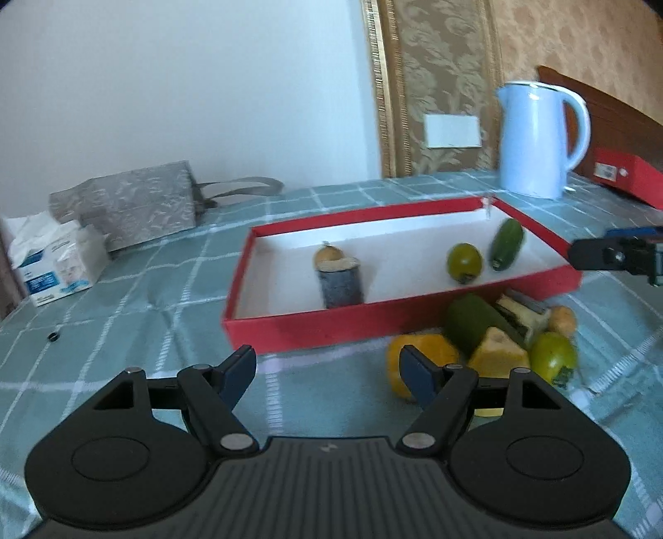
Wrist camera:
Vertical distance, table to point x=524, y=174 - 0.04 m
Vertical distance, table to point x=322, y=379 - 0.00 m
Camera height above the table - 0.15 m
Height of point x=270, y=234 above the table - 0.02 m
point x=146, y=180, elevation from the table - 0.11 m
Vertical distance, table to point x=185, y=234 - 0.00 m
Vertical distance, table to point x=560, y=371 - 0.02 m
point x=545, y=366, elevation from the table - 0.02 m
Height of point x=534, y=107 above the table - 0.18 m
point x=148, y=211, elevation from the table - 0.05 m
